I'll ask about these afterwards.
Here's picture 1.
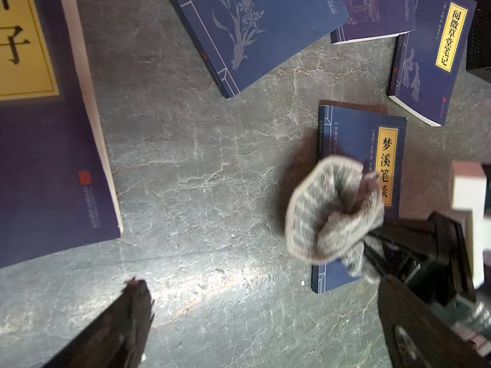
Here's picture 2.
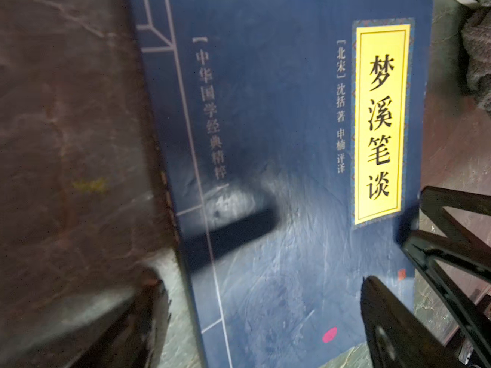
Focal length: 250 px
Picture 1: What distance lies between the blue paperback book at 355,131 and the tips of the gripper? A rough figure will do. 0.23 m
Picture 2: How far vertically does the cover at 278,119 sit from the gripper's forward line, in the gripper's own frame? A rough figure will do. Up 0.05 m
